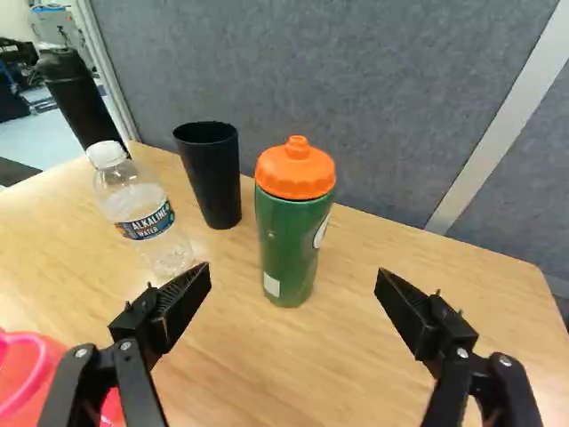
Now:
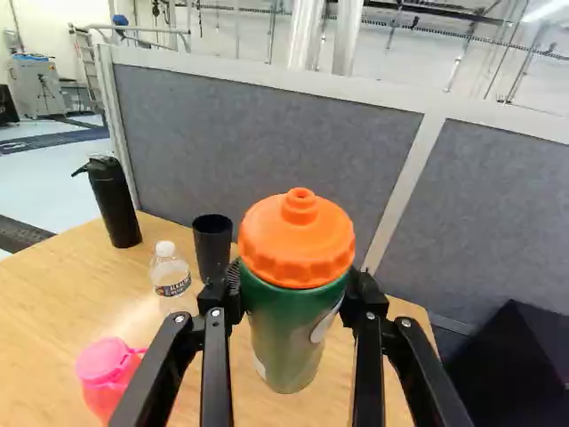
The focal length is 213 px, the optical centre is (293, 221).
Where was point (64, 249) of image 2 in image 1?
[47, 185]
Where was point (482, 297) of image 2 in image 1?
out of view
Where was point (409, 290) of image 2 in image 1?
[515, 238]
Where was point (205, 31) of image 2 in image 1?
out of view
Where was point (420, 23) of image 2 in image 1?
out of view
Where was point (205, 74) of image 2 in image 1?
out of view
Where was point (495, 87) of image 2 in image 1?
out of view
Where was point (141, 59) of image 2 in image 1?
out of view
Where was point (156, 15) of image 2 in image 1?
out of view
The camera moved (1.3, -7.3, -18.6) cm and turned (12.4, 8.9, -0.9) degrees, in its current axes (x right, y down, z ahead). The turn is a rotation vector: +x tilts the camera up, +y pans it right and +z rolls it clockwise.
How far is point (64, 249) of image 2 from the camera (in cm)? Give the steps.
Match in image 1: (47, 185)
Lens distortion: too large to triangulate
Estimated depth ≈ 55.9 cm
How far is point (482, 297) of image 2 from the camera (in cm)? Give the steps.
Match in image 1: out of view, so can't triangulate
Estimated depth ≈ 56.4 cm
